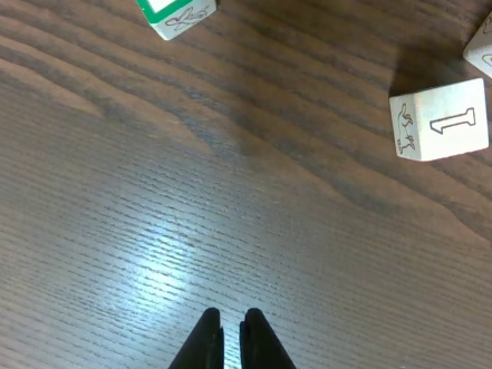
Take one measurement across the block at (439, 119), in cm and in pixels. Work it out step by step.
Actual size ≈ 3.0 cm
Edge pixels: (433, 88), (448, 155)
Apparent size = √((448 - 433)² + (155 - 88)²) = 69 px
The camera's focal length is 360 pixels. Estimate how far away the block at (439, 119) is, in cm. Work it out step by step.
Distance = focal length · actual size / apparent size = 360 · 3.0 / 69 = 15.7 cm
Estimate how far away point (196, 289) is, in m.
0.207
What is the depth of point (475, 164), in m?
0.187
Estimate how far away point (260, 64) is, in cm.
18.0
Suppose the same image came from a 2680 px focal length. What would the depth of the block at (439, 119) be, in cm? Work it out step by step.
Distance = focal length · actual size / apparent size = 2680 · 3.0 / 69 = 116.5 cm
